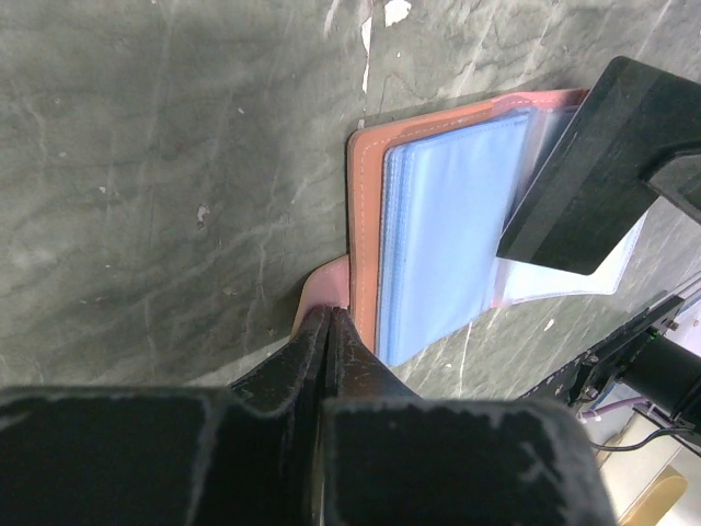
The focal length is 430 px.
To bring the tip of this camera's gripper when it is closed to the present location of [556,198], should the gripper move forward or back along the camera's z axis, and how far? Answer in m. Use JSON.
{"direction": "forward", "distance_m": 0.022}

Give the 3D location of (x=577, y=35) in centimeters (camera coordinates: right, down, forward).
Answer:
(8.6, -8.7, 16.0)

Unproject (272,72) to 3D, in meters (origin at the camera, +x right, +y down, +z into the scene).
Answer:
(-0.018, -0.046, 0.101)

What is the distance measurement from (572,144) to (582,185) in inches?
0.76

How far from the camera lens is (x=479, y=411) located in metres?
0.033

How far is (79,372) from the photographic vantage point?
0.359 feet

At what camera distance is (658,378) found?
410 millimetres

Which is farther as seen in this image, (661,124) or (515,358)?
(515,358)

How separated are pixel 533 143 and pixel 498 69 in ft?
0.103

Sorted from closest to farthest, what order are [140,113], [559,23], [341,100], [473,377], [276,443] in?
[276,443] < [140,113] < [341,100] < [559,23] < [473,377]

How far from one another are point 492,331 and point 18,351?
215 mm

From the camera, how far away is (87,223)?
9.3 cm

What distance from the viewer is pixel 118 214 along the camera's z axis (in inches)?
3.80

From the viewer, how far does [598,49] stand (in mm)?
172

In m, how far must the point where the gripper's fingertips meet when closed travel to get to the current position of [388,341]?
0.025

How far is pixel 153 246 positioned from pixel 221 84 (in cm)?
4.2

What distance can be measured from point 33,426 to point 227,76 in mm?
84

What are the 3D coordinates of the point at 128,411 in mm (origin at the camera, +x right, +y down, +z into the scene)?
(-17, 11, 33)

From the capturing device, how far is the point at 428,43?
0.122m

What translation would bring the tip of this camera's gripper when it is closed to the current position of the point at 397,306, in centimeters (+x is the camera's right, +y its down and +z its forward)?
(1.6, -0.4, 0.8)

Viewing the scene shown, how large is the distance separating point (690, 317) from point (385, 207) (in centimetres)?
70.0

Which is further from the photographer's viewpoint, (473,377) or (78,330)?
(473,377)

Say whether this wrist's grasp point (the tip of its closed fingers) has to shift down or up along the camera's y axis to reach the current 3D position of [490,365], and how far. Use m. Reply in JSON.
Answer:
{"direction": "down", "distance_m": 0.043}

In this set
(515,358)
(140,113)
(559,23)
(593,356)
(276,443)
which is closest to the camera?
(276,443)

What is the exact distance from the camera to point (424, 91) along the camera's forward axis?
0.428ft

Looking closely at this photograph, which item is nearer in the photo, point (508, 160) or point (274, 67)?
point (274, 67)

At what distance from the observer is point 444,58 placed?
0.422 feet
